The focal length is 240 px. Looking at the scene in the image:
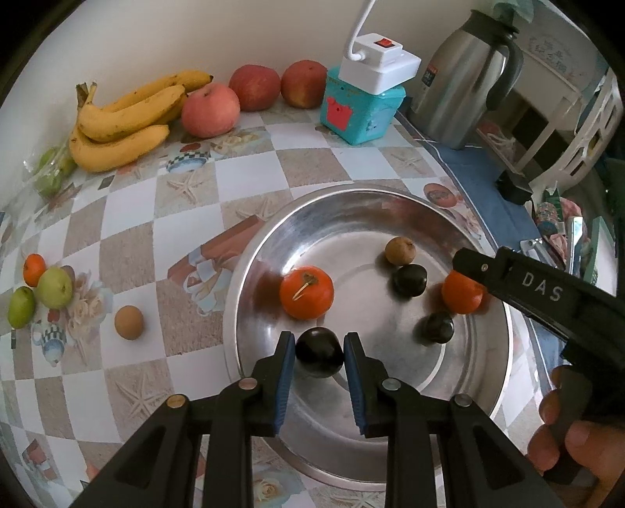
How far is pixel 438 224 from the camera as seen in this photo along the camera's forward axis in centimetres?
20.4

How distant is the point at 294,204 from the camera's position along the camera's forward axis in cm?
17.3

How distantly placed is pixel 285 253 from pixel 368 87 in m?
0.186

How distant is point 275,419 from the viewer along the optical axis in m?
0.064

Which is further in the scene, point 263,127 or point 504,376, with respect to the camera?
point 263,127

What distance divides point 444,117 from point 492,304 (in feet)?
1.056

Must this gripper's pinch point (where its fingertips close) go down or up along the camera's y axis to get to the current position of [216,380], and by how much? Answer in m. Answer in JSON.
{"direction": "down", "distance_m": 0.039}

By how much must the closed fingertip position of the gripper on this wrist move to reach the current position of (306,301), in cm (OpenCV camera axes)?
(-0.6, -1.9, 2.0)

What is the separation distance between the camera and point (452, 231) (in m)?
0.200

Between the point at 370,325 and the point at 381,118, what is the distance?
0.242 meters

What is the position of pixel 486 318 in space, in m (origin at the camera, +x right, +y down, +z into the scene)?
(0.160, 0.040, 0.183)

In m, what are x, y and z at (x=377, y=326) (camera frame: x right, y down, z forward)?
(0.048, 0.040, 0.182)

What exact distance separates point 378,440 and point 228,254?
0.608ft

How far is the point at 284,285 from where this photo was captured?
15.7 cm

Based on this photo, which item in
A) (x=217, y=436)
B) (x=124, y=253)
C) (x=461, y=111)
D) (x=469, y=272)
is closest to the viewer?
(x=217, y=436)

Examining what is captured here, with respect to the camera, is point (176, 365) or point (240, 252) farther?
point (240, 252)

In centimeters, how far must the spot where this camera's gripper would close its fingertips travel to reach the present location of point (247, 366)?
4.4

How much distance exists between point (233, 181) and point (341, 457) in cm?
24.9

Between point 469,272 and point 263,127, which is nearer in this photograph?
point 469,272

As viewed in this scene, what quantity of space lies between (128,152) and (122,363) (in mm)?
233

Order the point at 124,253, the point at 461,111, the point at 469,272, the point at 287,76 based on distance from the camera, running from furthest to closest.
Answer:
the point at 461,111 > the point at 287,76 > the point at 124,253 > the point at 469,272

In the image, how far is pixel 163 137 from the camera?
0.210 metres

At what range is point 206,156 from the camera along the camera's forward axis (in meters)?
0.223

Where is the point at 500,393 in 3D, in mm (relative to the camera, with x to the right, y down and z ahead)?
(152, 98, 136)

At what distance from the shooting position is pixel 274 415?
0.065m

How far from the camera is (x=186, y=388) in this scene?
0.460ft

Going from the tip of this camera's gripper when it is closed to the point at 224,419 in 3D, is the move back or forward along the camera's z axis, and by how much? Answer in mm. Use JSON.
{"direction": "back", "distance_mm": 74}
